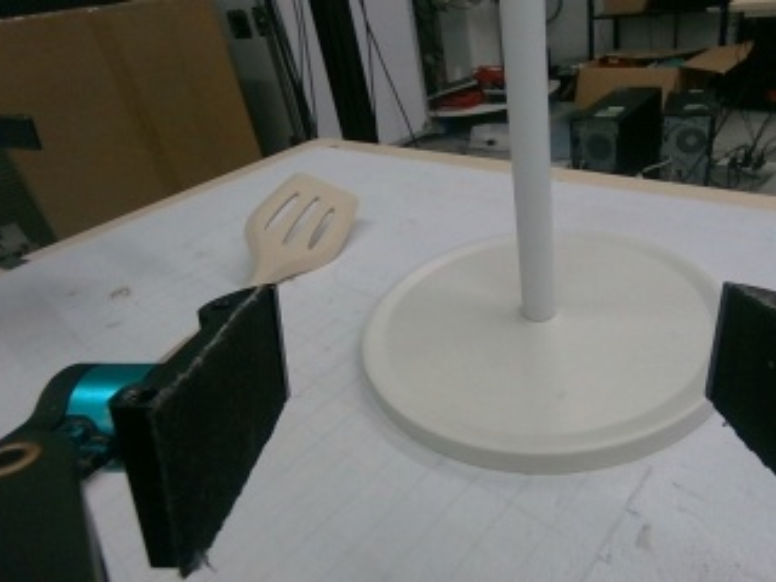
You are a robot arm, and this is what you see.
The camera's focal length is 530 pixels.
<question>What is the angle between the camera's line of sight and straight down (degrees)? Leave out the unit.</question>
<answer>60</answer>
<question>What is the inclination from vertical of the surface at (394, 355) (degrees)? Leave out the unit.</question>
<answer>88</answer>
